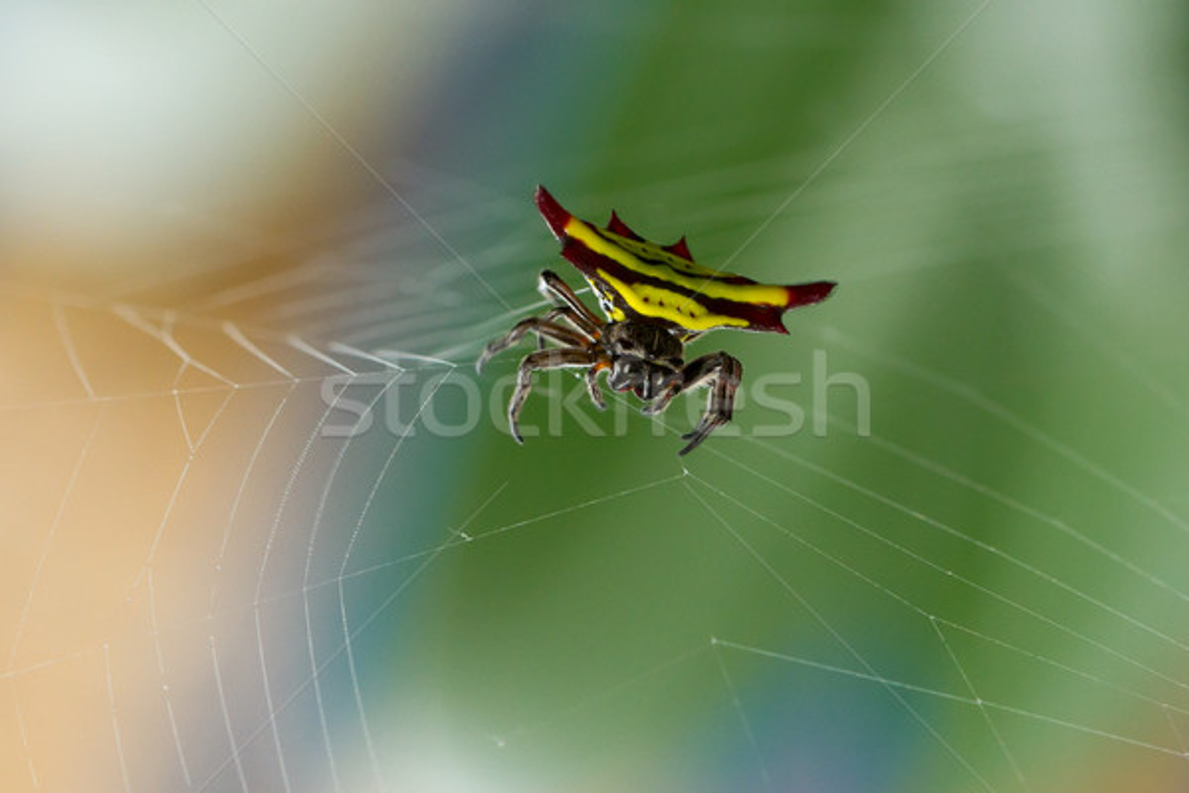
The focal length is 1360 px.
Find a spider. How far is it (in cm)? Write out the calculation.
Pixel: (643, 318)
Endpoints: (492, 341), (825, 298)
Size in pixels = sqrt((825 - 492)^2 + (341 - 298)^2) = 336 px
Real size: about 1.3 cm
Distance = focal length * real size / size in pixels = 1360 * 1.3 / 336 = 5.3 cm
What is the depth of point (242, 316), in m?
0.051
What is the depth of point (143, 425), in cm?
5.1
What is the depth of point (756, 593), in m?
0.050
